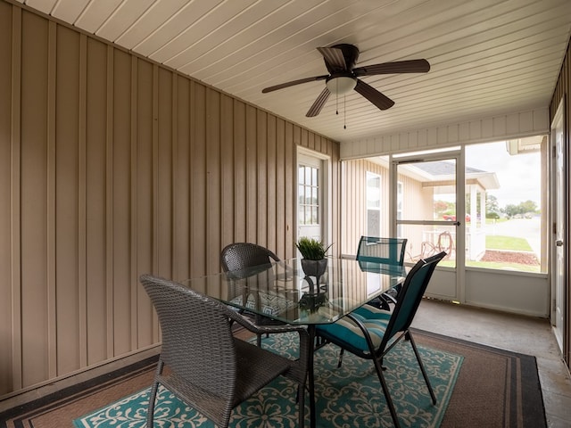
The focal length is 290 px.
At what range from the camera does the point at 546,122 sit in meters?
3.29

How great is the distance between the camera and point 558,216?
281 centimetres

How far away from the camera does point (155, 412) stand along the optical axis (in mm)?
1692

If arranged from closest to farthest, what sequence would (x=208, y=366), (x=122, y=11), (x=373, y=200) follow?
(x=208, y=366)
(x=122, y=11)
(x=373, y=200)

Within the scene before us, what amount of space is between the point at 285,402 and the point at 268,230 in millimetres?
2091

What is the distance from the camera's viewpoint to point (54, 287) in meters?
1.98

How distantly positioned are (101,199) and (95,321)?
3.01ft

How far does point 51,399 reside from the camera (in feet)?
6.02

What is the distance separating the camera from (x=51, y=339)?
1972 millimetres

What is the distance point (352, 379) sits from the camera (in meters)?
2.05

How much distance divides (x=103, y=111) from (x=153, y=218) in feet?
2.98

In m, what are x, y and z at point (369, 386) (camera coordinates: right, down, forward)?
(0.57, 1.17, 1.96)

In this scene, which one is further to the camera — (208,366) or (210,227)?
(210,227)

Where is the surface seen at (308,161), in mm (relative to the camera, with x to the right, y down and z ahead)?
(357, -818, 4523)

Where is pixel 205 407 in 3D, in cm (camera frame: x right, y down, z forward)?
(-32, 79, 117)

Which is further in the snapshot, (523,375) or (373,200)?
(373,200)

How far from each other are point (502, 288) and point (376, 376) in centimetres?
259

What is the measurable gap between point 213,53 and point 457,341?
131 inches

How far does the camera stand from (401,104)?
327 cm

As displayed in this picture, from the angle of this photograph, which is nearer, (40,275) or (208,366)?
(208,366)

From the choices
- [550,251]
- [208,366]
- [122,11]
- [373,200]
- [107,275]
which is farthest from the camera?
[373,200]

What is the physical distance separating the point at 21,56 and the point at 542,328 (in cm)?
506

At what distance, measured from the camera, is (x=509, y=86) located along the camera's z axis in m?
2.79
